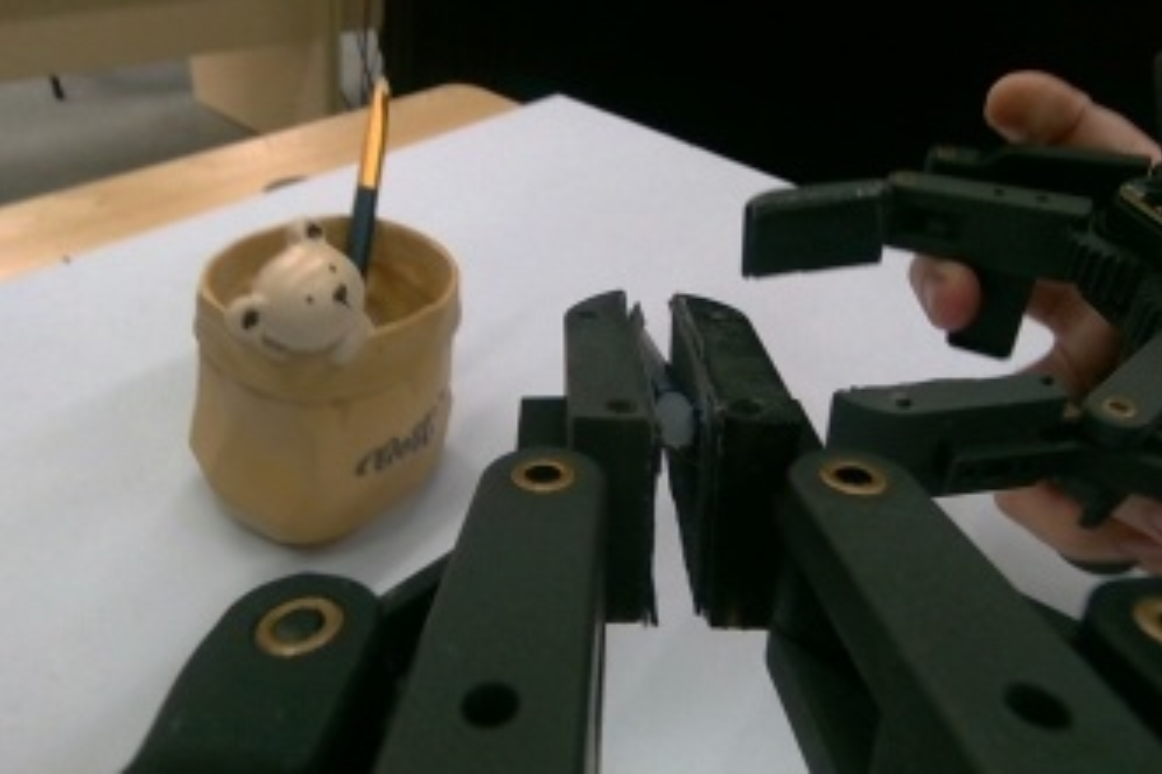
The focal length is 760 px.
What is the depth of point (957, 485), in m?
0.141
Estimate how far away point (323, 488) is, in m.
0.224
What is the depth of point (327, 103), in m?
1.838
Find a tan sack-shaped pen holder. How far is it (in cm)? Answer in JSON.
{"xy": [320, 422], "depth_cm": 21.2}
